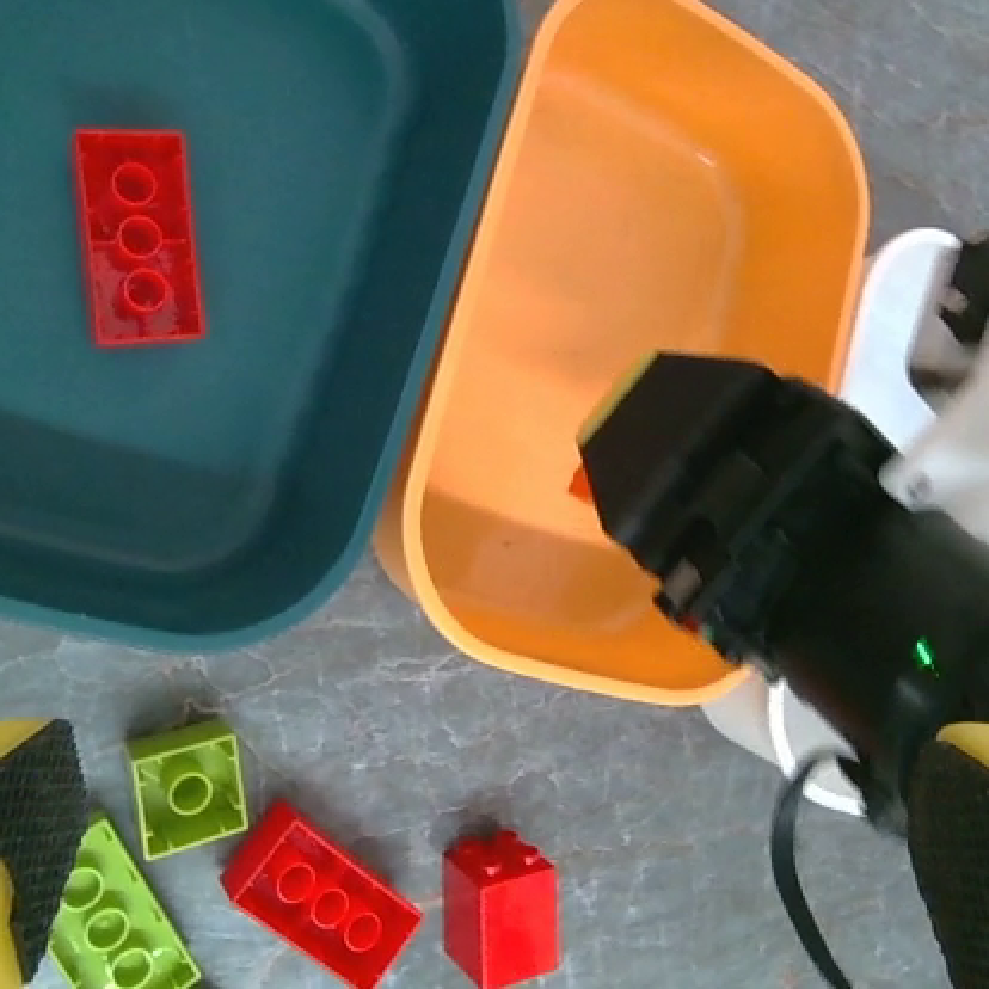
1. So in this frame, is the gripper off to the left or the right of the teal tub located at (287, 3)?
Right.
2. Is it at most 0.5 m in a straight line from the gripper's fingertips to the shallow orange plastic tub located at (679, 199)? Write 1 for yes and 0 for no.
1
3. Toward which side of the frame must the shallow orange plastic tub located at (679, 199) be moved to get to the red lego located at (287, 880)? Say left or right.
Left.
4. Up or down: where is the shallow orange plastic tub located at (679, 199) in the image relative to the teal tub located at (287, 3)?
Down.
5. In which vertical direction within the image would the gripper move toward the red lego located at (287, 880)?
Down.
